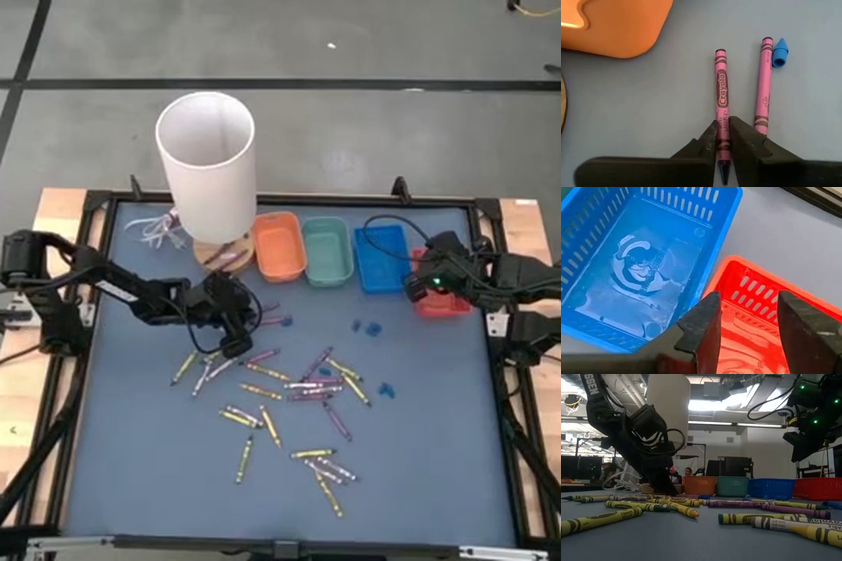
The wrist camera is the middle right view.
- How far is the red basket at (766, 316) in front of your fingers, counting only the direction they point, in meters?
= 0.093
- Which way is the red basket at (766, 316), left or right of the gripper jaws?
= right
